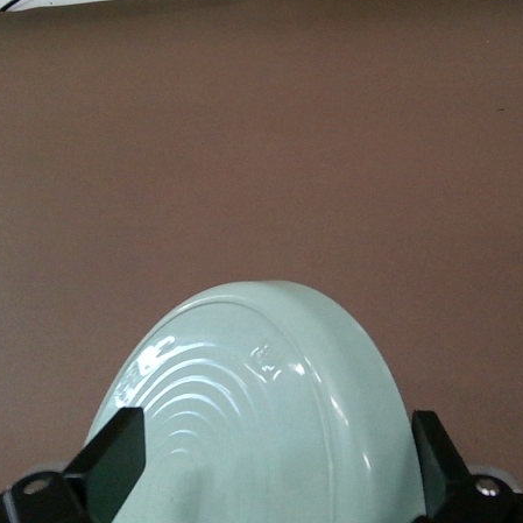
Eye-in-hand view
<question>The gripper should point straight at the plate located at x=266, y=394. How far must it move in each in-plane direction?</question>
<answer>Left by 0.3 cm, up by 1.9 cm.</answer>
